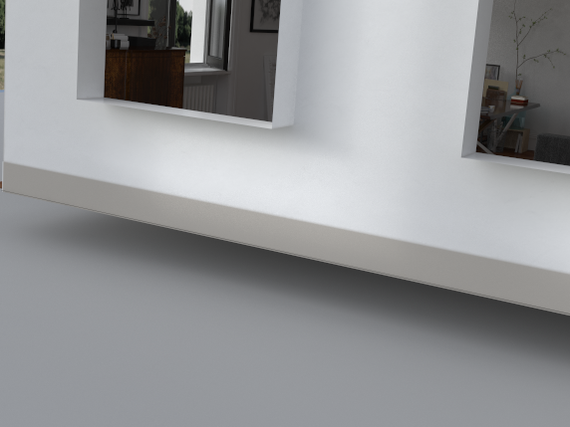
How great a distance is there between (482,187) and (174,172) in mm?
2312

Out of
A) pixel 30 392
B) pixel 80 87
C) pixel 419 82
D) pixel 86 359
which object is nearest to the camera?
pixel 30 392

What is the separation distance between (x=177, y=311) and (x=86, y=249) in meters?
1.59

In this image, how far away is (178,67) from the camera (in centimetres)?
811

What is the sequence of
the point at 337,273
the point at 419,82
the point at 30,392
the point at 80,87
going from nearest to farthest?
1. the point at 30,392
2. the point at 419,82
3. the point at 80,87
4. the point at 337,273

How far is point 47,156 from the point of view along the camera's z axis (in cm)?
708

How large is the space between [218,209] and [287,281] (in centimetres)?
86

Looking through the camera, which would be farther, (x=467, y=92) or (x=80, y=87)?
(x=80, y=87)

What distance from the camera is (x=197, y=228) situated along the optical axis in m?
6.50

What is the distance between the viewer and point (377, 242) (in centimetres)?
582

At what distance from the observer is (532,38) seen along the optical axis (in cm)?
1178

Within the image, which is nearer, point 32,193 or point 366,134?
point 366,134

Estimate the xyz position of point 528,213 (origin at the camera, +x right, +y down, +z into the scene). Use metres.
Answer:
(1.48, 0.00, 5.29)

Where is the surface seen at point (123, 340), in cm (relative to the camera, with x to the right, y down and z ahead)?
(-98, 77, 543)

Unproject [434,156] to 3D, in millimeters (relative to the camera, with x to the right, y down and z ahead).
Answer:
(945, -358, 5521)

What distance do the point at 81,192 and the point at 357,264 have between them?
2383 millimetres

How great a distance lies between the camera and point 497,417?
4731 mm

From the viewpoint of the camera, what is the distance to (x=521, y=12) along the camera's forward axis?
38.7ft

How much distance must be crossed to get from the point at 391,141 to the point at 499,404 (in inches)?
69.8

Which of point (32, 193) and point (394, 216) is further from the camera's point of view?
point (32, 193)

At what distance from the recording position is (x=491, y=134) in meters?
11.6

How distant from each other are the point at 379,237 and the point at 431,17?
1.46 m

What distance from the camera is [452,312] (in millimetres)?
6369
